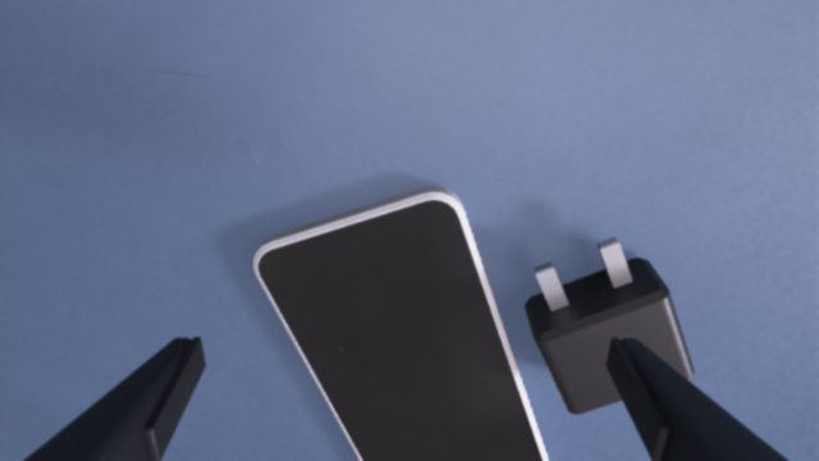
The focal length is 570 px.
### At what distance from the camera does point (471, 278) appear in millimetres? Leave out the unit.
198

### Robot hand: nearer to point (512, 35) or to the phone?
phone

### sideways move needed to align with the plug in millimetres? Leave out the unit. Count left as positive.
-62

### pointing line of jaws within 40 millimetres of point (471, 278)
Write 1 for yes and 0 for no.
1

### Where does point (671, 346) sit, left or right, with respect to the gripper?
right

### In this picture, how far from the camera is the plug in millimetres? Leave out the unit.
186

